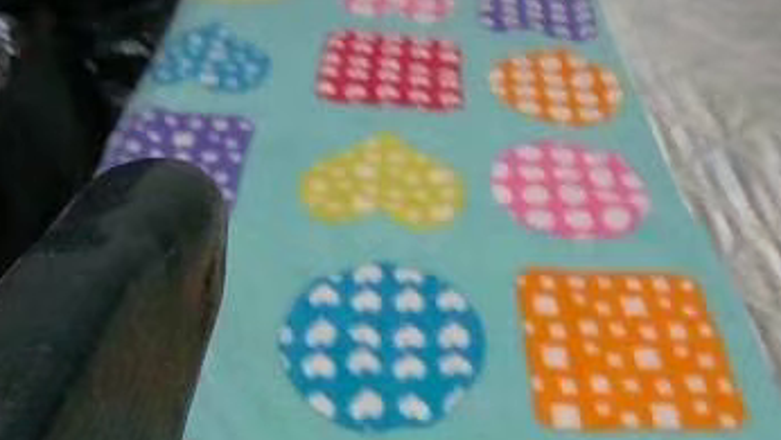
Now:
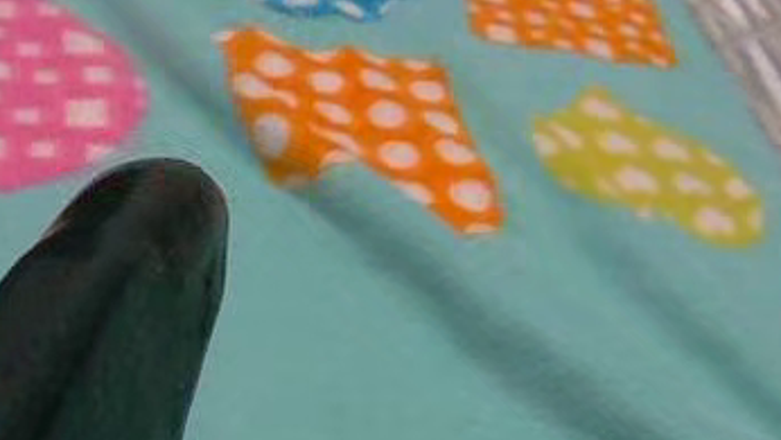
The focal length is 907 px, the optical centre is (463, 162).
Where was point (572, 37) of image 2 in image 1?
[638, 405]
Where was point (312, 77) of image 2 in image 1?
out of view
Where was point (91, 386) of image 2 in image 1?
on the gripper
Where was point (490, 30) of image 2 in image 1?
[555, 413]
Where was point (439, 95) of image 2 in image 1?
out of view
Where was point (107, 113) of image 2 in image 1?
out of view
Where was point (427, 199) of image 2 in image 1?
out of view
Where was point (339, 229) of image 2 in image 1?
out of view
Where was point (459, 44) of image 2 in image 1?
out of view
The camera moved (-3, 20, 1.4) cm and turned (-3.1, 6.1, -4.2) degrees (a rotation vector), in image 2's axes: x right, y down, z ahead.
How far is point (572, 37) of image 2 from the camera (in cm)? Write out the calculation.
Match in image 1: (638, 405)
Lens distortion: small
With the camera's turn undone = (638, 405) rotated by (3.1, -6.1, 4.2) degrees = (522, 358)
Parallax in y = 358 - 37 = 321 px
Pixels from centre = 358 - 162 = 196 px
Depth = (focal length * move down - pixels from centre * move ahead) / parallax = (907 * 20 - 196 * 1.4) / 321 = (18140 - 274.4) / 321 = 17865.6 / 321 = 55.7 cm
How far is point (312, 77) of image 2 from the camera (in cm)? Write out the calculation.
Match in image 1: out of view, so can't triangulate
Depth by eye: about 45.2 cm
